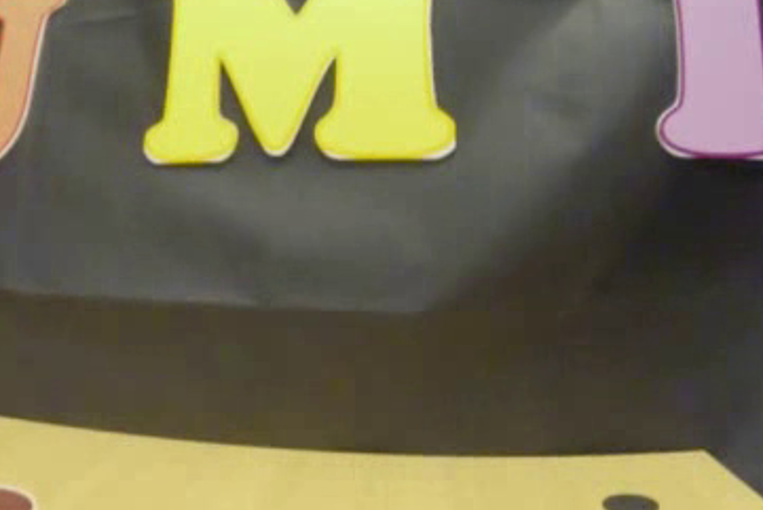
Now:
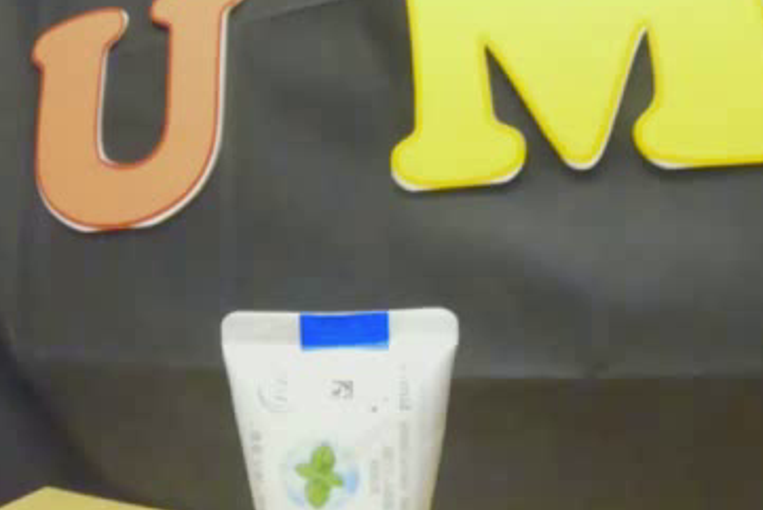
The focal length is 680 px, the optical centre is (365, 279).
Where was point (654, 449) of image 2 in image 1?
[308, 365]
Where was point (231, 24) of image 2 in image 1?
[49, 25]
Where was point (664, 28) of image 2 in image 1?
[349, 56]
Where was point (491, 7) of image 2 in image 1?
[230, 31]
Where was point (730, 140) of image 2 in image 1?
[383, 141]
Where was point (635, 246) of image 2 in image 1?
[308, 214]
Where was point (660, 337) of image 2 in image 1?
[313, 280]
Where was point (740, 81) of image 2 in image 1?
[398, 98]
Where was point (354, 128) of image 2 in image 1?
[122, 113]
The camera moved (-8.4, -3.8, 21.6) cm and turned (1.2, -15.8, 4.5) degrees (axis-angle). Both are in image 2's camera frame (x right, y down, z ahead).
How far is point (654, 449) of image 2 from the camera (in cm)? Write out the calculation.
In image 1: (308, 365)
Lens distortion: too large to triangulate
Estimated depth ≈ 48.8 cm
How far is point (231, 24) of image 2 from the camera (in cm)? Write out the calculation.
In image 1: (49, 25)
Lens distortion: too large to triangulate
Estimated depth ≈ 64.6 cm
